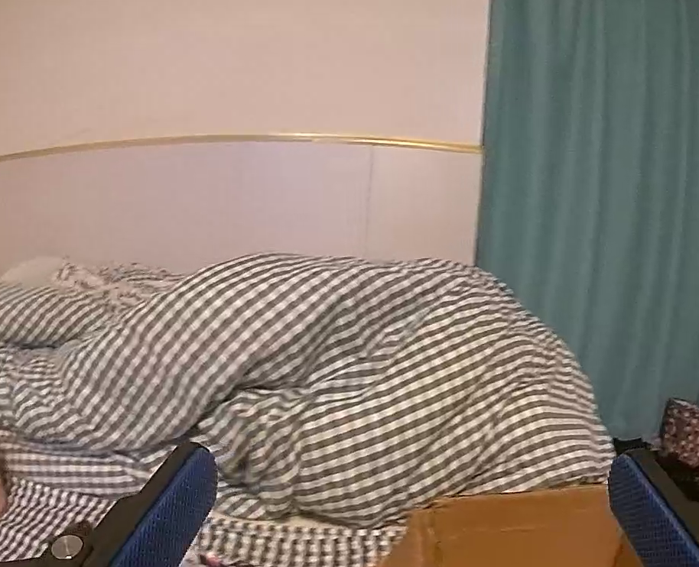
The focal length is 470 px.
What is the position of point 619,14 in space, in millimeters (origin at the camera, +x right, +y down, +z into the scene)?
(909, -982, 1276)

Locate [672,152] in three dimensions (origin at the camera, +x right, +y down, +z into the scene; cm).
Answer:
(114.0, -49.9, 136.6)

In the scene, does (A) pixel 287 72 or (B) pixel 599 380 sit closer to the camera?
(A) pixel 287 72

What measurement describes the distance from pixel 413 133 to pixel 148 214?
87.5cm

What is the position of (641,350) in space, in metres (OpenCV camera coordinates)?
(1.098, 0.246, 1.533)

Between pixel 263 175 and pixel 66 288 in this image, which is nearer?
pixel 66 288

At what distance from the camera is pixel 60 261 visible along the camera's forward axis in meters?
1.182

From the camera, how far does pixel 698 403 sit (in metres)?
1.587

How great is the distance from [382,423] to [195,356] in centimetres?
25.1

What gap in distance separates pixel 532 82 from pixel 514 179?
13.30 inches

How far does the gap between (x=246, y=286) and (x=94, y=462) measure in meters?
0.368

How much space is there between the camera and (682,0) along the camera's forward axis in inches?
48.42

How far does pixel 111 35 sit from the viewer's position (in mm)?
1336

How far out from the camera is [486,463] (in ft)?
1.868

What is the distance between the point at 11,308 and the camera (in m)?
0.681

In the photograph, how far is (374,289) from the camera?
665 millimetres

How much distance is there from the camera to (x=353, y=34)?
4.315 ft

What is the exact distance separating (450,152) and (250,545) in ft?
3.908

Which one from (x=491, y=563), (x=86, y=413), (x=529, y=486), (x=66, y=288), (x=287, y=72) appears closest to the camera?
(x=491, y=563)

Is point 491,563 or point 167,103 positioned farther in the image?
point 167,103

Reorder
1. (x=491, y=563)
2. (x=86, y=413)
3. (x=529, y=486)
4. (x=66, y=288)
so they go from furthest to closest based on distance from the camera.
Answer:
(x=66, y=288)
(x=86, y=413)
(x=529, y=486)
(x=491, y=563)

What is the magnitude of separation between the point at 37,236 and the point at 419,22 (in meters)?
1.502

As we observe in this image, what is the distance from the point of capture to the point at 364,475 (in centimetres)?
54.6
